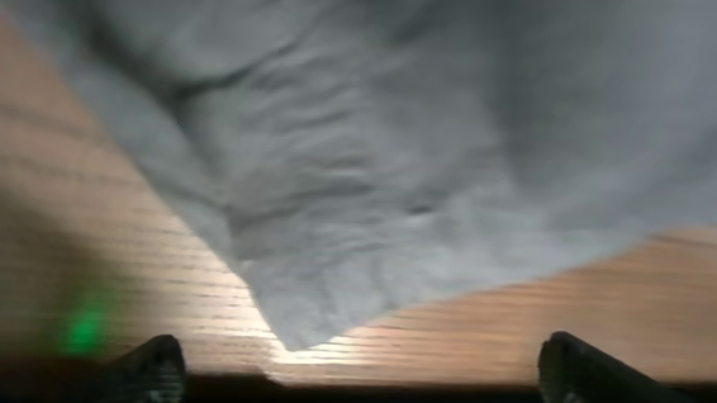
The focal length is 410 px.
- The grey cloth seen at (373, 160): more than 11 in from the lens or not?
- No
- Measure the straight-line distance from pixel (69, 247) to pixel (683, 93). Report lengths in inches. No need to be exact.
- 9 in
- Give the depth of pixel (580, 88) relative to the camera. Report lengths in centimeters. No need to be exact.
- 13 cm
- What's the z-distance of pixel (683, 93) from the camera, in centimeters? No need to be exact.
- 14 cm
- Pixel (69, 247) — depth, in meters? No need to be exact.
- 0.14 m
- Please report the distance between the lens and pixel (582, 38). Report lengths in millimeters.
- 125 mm
